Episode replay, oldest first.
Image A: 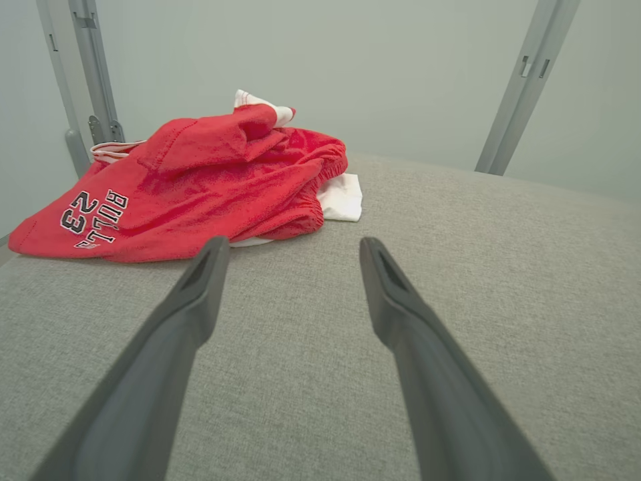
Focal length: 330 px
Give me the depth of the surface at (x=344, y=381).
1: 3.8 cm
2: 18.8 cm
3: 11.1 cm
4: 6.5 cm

2

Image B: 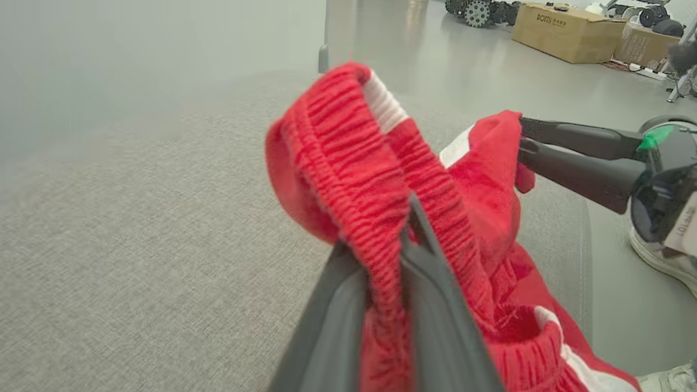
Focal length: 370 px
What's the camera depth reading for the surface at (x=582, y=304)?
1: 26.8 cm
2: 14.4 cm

1

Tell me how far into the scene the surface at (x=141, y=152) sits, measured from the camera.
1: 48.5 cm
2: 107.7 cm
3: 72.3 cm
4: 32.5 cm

4

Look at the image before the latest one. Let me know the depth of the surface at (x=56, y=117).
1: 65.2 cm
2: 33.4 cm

1

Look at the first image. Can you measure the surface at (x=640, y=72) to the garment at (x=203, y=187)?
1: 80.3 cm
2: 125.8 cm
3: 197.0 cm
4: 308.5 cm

1

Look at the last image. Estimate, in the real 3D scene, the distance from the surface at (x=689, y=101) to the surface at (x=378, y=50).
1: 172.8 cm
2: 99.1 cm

1

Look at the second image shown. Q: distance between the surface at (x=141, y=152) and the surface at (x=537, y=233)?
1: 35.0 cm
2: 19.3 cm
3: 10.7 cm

1

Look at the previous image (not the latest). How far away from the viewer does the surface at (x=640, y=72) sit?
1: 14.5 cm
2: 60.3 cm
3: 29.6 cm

2

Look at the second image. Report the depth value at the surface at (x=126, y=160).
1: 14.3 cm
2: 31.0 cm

2

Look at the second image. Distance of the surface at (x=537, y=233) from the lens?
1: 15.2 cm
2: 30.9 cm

2

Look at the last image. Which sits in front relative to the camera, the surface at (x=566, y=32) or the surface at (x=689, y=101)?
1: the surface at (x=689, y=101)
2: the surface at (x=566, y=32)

1

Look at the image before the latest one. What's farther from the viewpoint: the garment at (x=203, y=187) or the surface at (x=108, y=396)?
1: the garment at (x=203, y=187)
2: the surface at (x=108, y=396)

1

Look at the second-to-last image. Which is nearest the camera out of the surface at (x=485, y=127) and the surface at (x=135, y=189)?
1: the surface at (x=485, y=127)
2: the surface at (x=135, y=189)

2

